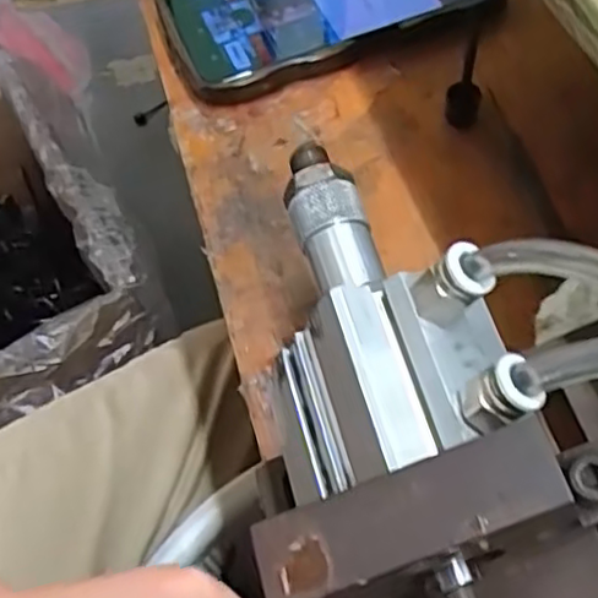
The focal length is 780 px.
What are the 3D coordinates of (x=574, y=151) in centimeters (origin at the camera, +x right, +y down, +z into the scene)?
(12.5, -6.7, 34.5)

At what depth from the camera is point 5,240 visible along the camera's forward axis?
33.45 inches

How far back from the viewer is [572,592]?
21.9 centimetres

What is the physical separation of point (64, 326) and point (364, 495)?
471 millimetres

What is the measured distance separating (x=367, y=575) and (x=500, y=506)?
32 mm

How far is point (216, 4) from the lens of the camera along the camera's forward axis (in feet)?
1.210

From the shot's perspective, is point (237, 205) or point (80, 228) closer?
point (237, 205)

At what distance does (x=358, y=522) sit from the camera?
0.577 feet

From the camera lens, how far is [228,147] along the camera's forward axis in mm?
351

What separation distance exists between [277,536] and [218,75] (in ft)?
0.786

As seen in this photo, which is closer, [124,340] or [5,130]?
[124,340]

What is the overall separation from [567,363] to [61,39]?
0.934 meters

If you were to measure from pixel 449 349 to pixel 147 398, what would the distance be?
11.86 inches

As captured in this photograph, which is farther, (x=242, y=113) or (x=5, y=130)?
(x=5, y=130)

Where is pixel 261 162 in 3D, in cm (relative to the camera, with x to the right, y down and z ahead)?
(-1.6, -6.1, 34.5)

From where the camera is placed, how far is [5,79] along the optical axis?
72.7 centimetres

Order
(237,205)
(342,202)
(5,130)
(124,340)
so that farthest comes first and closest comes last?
(5,130) → (124,340) → (237,205) → (342,202)

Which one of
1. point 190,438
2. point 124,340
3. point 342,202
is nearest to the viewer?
point 342,202

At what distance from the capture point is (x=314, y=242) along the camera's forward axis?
246mm

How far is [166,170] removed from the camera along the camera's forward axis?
127.1cm

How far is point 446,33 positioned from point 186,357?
0.807 feet

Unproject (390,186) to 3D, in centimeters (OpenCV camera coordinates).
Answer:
(4.0, -4.9, 33.9)

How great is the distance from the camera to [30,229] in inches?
35.68
